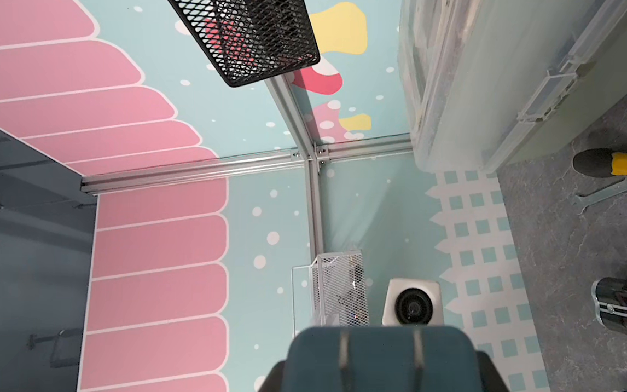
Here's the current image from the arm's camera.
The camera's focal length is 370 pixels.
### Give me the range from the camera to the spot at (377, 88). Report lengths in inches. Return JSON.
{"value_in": 27.2}

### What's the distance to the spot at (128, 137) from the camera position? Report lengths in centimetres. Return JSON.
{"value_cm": 82.2}

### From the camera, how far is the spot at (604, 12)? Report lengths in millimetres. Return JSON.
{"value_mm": 219}

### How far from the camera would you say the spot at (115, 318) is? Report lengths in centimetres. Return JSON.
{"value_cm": 90.1}

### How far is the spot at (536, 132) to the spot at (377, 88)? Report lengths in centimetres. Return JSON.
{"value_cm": 35.8}

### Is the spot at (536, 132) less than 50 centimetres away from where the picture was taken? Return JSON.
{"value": true}

